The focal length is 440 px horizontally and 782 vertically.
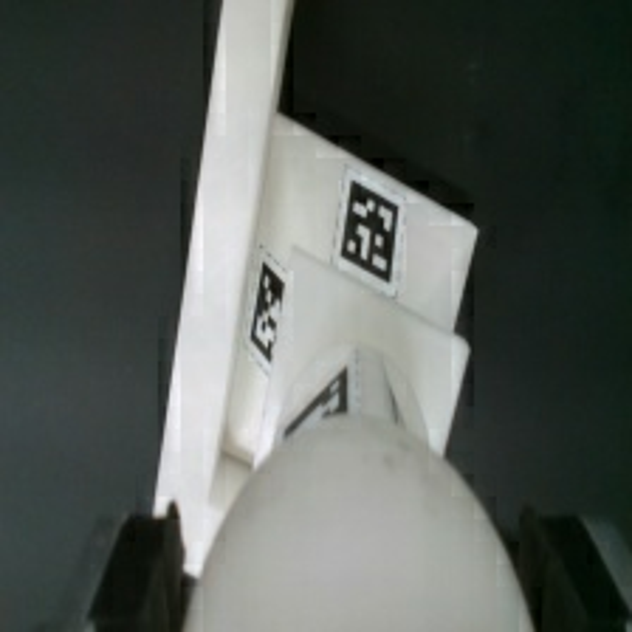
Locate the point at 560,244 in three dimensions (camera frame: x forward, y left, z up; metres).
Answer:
(0.190, -0.102, 0.016)

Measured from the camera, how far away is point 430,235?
7.12 inches

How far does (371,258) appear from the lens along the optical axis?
173mm

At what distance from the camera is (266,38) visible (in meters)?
0.150

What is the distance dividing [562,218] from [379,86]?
0.084 m

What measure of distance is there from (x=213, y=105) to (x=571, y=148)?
14.3 cm

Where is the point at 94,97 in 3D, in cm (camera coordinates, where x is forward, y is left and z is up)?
(18.3, 9.2, 4.9)

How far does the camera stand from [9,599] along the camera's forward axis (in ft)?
0.724

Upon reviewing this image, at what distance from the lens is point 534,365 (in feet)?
0.652

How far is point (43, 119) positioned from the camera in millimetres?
184

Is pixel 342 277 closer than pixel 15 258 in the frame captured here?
Yes

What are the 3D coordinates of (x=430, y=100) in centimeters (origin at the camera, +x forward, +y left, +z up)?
(18.2, -4.5, 4.8)

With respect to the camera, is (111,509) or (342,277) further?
(111,509)

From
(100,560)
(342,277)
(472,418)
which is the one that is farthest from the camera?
(472,418)

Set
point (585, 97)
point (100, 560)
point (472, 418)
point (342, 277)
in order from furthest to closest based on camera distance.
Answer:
point (472, 418) → point (585, 97) → point (342, 277) → point (100, 560)

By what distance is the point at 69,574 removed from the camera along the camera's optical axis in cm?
21.8

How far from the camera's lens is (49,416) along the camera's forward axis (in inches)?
8.06

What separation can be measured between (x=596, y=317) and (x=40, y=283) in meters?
0.242

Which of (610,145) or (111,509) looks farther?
(111,509)

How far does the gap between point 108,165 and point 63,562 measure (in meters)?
0.113

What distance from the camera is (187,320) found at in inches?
6.54

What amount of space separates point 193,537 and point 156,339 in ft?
0.172
